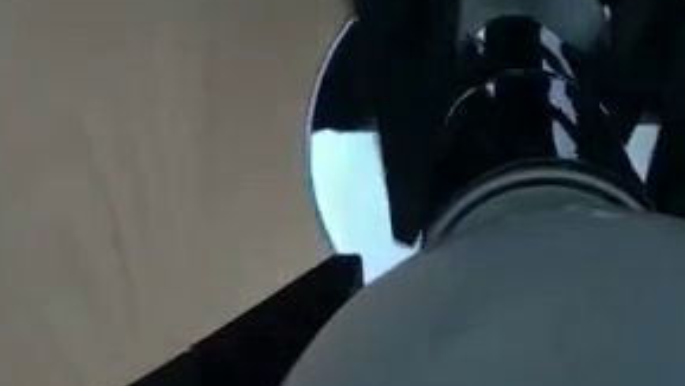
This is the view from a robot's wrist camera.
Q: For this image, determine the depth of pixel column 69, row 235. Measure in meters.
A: Depth: 0.216 m.
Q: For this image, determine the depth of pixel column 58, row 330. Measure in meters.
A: Depth: 0.230 m.
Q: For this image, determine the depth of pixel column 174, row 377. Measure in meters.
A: Depth: 0.075 m.
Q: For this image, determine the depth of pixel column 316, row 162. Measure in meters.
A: Depth: 0.195 m.
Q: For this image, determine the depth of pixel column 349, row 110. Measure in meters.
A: Depth: 0.187 m.
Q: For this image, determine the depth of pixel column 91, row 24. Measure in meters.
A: Depth: 0.190 m.
